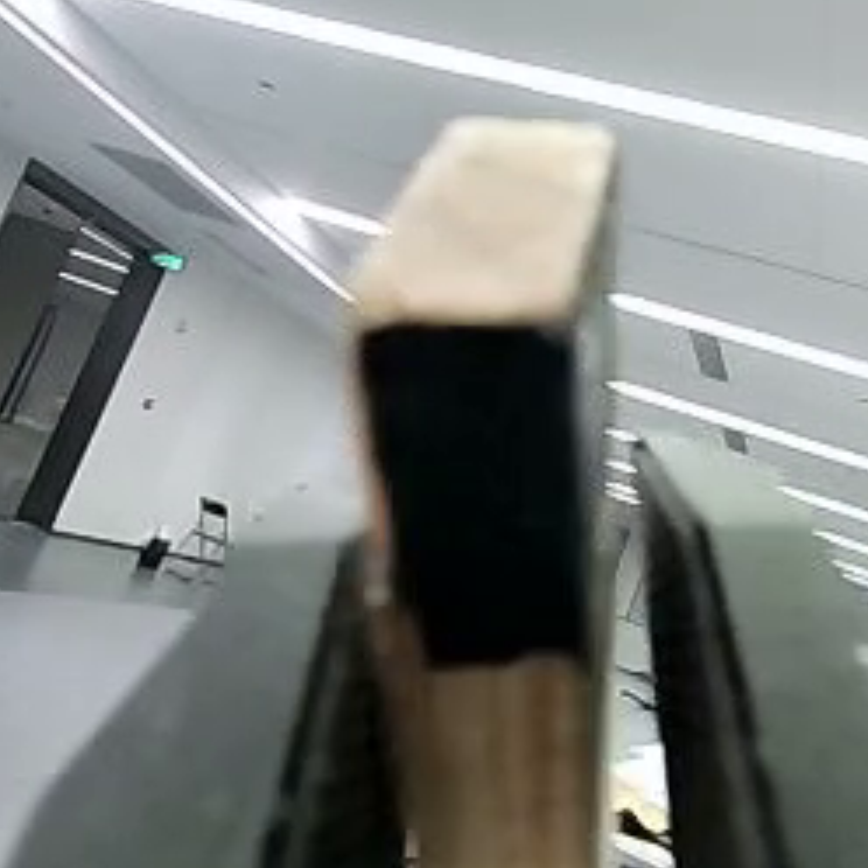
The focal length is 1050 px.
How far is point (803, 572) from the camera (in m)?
0.076
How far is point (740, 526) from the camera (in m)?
0.079
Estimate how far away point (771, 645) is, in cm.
6.9
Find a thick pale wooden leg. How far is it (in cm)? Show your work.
Pixel: (484, 274)
Edge pixels: (384, 672), (605, 671)
Apparent size = sqrt((605 - 384)**2 + (672 - 671)**2) = 221 px
True size ~ 1.4 cm
Distance from the camera = focal length * true size / apparent size = 1050 * 1.4 / 221 = 6.7 cm
